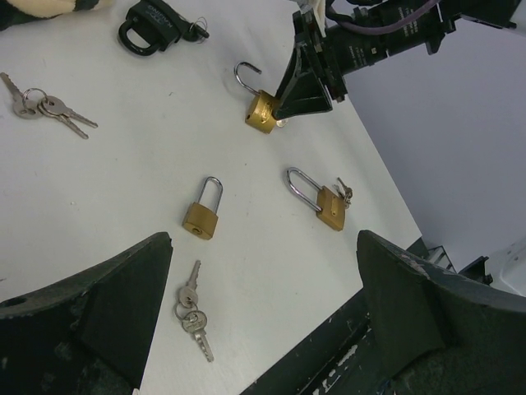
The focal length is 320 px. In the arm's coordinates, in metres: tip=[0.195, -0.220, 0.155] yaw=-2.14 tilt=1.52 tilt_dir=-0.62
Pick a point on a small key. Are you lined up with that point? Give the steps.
Small key: at (29, 111)
Going straight down, the gripper lands at: (135, 310)
Error right in the picture ≈ -0.118 m
Error up in the picture ≈ 0.130 m
Picture right, in the arm's axes = (cos(yaw), sin(yaw)) = (cos(-2.14), sin(-2.14)) = (-0.539, -0.842)
Picture up, in the arm's axes = (-sin(yaw), cos(yaw)) = (0.842, -0.539)
Move = error right × picture right + error up × picture up = -0.118 × (-0.539, -0.842) + 0.130 × (0.842, -0.539) = (0.173, 0.029) m
Goal = tip + move = (0.195, -0.220) + (0.173, 0.029) = (0.368, -0.191) m
Length of the move = √(0.173² + 0.029²) = 0.175 m
Lined up (within 0.02 m)? 0.175 ≥ 0.02, so no
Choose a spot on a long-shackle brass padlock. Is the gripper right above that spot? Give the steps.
Long-shackle brass padlock: at (329, 206)
Going straight down, the gripper lands at: (135, 310)
Error right in the picture ≈ 0.234 m
Error up in the picture ≈ 0.187 m
Picture right, in the arm's axes = (cos(yaw), sin(yaw)) = (cos(-2.14), sin(-2.14)) = (-0.539, -0.842)
Picture up, in the arm's axes = (-sin(yaw), cos(yaw)) = (0.842, -0.539)
Move = error right × picture right + error up × picture up = 0.234 × (-0.539, -0.842) + 0.187 × (0.842, -0.539) = (0.031, -0.298) m
Goal = tip + move = (0.195, -0.220) + (0.031, -0.298) = (0.226, -0.518) m
Length of the move = √(0.031² + (-0.298)²) = 0.300 m
Lined up (within 0.02 m)? 0.300 ≥ 0.02, so no
